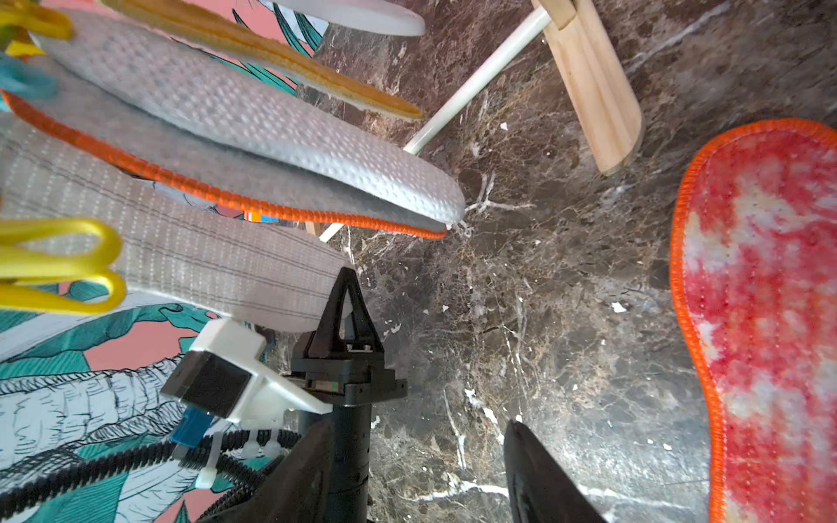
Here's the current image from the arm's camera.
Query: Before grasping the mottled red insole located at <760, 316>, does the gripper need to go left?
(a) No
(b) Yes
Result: a
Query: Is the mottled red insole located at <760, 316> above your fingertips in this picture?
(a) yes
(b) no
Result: a
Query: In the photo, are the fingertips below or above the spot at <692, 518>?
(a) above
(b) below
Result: a
